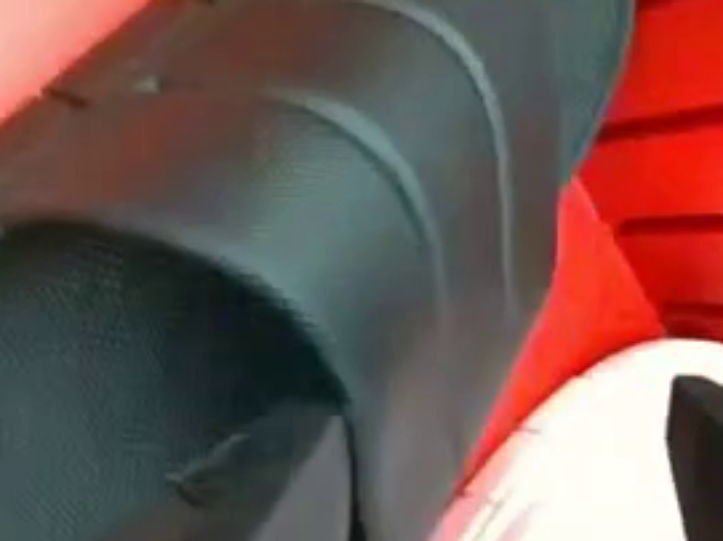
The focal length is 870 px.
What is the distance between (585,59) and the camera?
0.599 feet

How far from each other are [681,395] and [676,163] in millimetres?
134

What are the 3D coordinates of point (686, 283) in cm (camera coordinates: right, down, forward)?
(9.5, 0.4, 24.7)

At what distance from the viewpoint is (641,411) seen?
229mm

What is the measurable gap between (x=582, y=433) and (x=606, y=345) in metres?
0.04

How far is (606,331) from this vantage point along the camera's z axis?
0.25 meters

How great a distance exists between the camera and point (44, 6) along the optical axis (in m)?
0.16

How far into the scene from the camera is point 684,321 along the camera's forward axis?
0.26 metres

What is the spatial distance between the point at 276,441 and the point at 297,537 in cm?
1.0

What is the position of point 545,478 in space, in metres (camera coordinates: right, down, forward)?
(0.046, 0.052, 0.213)

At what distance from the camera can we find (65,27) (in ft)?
0.54

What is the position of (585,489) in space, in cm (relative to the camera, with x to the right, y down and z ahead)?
(5.6, 5.4, 21.2)

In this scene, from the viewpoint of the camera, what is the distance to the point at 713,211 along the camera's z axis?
22.2 cm

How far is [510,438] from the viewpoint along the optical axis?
8.85 inches

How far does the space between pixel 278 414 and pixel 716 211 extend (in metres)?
0.17

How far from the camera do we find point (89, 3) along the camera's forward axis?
16.6cm
